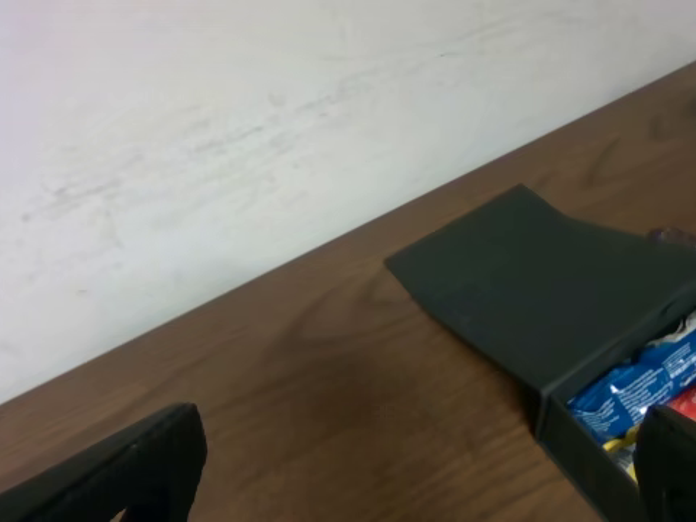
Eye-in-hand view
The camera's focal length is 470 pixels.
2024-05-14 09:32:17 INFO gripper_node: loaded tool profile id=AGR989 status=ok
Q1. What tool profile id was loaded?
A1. AGR989

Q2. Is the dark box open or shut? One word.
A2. Open

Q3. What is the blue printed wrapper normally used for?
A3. It is normally used to package a product and keep it protected.

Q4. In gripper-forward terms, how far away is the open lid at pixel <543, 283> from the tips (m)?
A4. The approach depth from the fingertips to the open lid at pixel <543, 283> is about 0.318 m.

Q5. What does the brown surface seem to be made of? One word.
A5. Wood

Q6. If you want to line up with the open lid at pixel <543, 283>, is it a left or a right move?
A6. To grasp the open lid at pixel <543, 283>, the jaws have to slide right.

